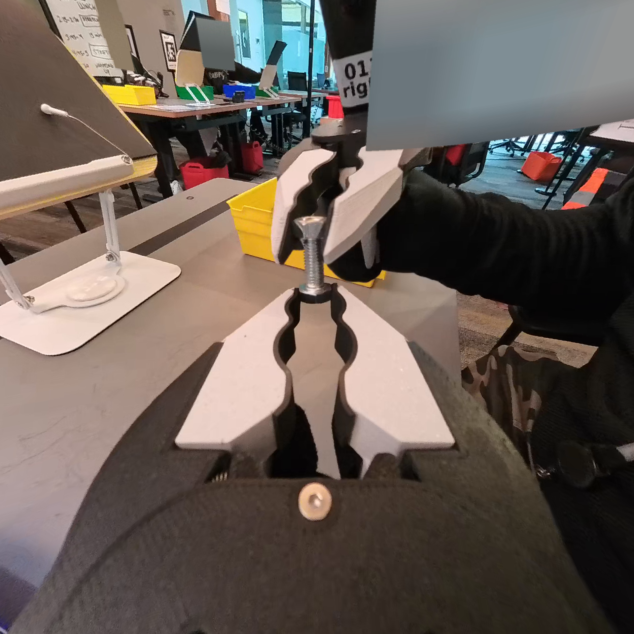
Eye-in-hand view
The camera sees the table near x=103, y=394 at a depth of 29.7 cm.
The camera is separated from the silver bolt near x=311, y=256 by 12.3 cm.
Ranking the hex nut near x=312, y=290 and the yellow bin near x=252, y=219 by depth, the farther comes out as the yellow bin.
